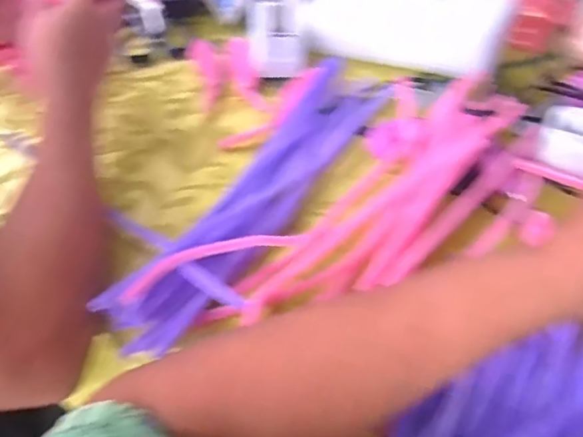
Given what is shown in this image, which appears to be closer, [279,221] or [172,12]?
[279,221]

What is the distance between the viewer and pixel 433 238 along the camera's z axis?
1.136 feet

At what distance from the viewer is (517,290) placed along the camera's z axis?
23.6cm

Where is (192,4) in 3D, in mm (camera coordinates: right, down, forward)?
(-108, -231, 531)

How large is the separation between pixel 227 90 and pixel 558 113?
0.304m

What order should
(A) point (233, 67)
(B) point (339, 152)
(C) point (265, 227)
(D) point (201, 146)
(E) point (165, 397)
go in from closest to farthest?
(E) point (165, 397), (C) point (265, 227), (B) point (339, 152), (D) point (201, 146), (A) point (233, 67)

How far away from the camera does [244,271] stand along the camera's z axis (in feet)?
1.076

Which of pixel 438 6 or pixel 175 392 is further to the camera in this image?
pixel 438 6

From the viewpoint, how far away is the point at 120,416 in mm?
235

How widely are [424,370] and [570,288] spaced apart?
77mm

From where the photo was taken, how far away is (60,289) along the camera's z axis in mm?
301

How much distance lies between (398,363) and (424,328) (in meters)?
0.022

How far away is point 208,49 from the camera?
508 mm

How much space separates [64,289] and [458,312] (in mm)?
231

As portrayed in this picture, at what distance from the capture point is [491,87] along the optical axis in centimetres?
42.1

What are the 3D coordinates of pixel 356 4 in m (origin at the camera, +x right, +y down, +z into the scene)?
(0.065, -0.215, 0.494)

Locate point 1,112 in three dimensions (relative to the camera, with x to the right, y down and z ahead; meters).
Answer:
(-0.286, -0.105, 0.486)

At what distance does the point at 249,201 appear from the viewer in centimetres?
36.3

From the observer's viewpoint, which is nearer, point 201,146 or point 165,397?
point 165,397

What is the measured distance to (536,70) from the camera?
497 millimetres

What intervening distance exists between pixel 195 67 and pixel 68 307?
0.289 metres

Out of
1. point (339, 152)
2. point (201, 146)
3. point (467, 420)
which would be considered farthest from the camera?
point (201, 146)

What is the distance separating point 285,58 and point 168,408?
0.368m
